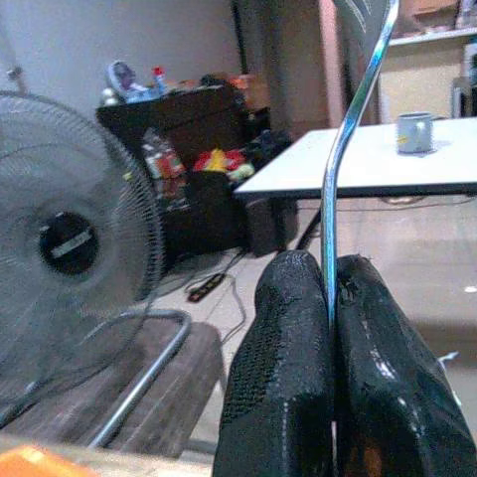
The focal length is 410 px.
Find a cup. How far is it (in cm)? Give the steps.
Position in the image: (412, 126)
Endpoints: (414, 112), (414, 152)
Size in the image = 152 - 112 = 40 px
Actual size ~ 8.2 cm
Distance = focal length * actual size / size in the image = 410 * 8.2 / 40 = 84.0 cm
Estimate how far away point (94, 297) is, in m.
0.650
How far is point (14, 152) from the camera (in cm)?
55.2
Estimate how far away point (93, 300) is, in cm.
65.0
